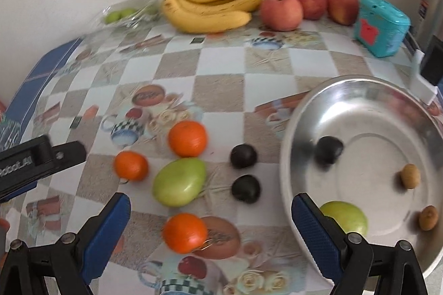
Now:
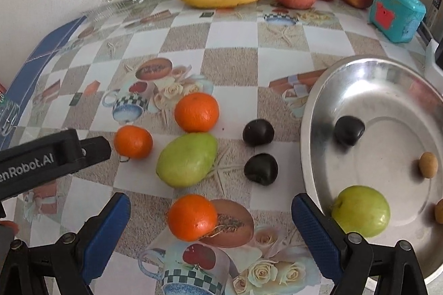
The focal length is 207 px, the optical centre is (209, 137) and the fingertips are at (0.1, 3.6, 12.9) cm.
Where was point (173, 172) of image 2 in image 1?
[167, 193]
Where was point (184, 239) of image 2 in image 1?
[178, 252]
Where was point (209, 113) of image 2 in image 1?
[198, 140]
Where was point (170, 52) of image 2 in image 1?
[164, 78]
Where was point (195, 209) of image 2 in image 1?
[187, 225]
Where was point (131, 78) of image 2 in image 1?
[128, 104]
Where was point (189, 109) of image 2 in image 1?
[180, 136]
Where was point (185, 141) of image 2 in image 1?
[177, 165]
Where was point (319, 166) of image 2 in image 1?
[301, 184]
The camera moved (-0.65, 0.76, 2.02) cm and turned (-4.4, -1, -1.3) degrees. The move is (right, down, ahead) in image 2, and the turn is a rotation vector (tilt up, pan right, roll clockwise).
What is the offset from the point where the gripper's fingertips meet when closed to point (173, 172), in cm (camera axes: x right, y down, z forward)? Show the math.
Match in image 1: (167, 193)
Lens distortion: small
Without the rotation = (167, 193) rotated by (4.4, 1, 1.3) degrees = (170, 175)
Disparity in x = 170 − 173 = -3 px, too small to triangulate
Estimated depth ≈ 15.0 cm
Right of the camera = (x − centre x) × depth ÷ focal length = (173 − 209) × 15.0 ÷ 207 = -2.6 cm
Down from the camera = (y − centre y) × depth ÷ focal length = (172 − 137) × 15.0 ÷ 207 = 2.5 cm
From the fingertips = (right, down, depth) − fingertips = (-2.6, 2.5, 15.0) − (0.1, 3.6, 12.9) = (-2.7, -1.1, 2.1) cm
Would closing now pinch that exact spot? no
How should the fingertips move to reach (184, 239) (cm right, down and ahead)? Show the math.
Match in image 1: (178, 252)
Lens distortion: too large to triangulate
Estimated depth ≈ 13.4 cm
Right of the camera ≈ -1.8 cm
Down from the camera ≈ 7.2 cm
From the fingertips = (right, down, depth) − fingertips = (-1.8, 7.2, 13.4) − (0.1, 3.6, 12.9) = (-1.9, 3.6, 0.5) cm
Would closing now pinch that exact spot? no
